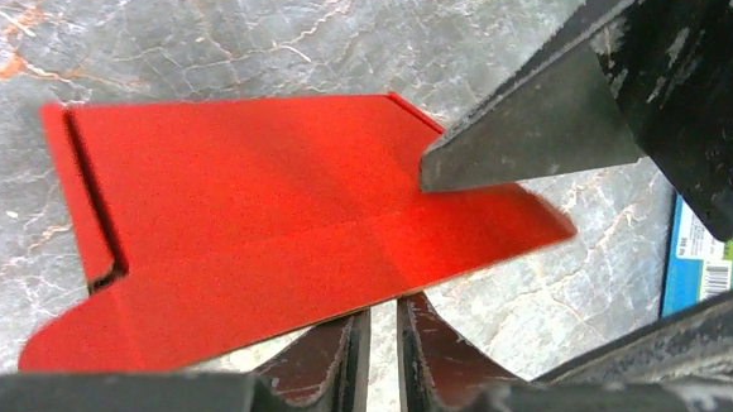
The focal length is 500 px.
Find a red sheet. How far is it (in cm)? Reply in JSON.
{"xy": [239, 224], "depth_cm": 11.7}
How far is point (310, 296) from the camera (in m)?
0.105
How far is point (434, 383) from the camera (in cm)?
7.2
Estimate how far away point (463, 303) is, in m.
0.253
